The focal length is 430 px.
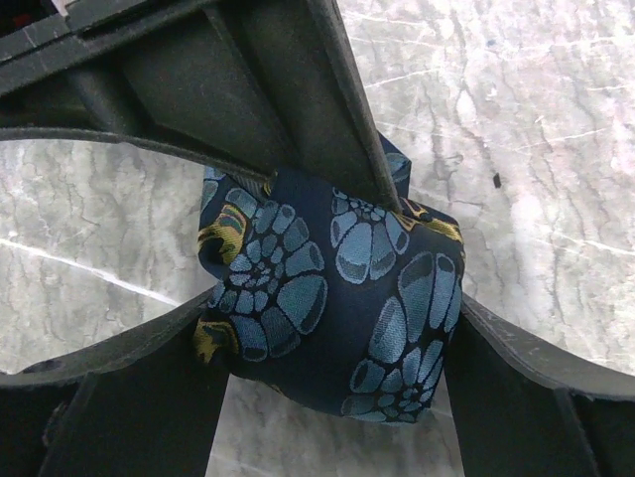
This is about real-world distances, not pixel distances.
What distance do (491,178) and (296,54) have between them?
0.095 metres

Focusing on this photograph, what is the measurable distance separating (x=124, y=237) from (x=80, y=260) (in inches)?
0.74

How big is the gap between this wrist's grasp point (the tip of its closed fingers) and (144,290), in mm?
75

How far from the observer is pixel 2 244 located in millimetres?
181

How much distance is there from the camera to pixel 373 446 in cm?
14.4

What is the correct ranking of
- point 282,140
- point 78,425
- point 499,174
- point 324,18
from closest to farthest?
1. point 78,425
2. point 324,18
3. point 282,140
4. point 499,174

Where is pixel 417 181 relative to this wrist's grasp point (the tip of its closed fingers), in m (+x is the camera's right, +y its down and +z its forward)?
(0.032, -0.041, 0.016)

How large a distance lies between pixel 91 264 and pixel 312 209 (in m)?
0.111

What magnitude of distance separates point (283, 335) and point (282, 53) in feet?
0.221

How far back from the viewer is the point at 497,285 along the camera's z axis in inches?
5.95

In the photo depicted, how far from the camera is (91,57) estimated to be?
0.101 meters

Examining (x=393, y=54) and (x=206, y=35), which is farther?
(x=393, y=54)

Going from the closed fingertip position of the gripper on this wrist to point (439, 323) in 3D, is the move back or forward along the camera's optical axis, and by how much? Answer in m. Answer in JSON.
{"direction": "back", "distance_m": 0.045}

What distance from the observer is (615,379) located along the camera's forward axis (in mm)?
66

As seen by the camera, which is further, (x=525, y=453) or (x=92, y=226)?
(x=92, y=226)

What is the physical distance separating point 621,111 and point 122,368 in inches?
7.56

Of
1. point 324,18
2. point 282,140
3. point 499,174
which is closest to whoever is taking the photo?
point 324,18

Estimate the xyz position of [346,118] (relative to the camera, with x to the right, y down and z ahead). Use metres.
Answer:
(0.008, -0.031, 0.113)

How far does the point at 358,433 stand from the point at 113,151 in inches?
5.81

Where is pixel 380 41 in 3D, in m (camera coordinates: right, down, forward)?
(0.027, -0.085, 0.182)

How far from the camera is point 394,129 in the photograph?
0.172m

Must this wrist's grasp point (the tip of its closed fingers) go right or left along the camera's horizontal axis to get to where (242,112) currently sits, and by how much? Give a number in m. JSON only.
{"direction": "left", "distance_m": 0.027}

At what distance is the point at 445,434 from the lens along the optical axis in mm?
141

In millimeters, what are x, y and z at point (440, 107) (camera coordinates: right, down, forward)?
(50, -53, 171)

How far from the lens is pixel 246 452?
0.149 m

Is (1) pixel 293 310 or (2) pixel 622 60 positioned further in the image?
(2) pixel 622 60

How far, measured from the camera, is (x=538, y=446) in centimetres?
6.4
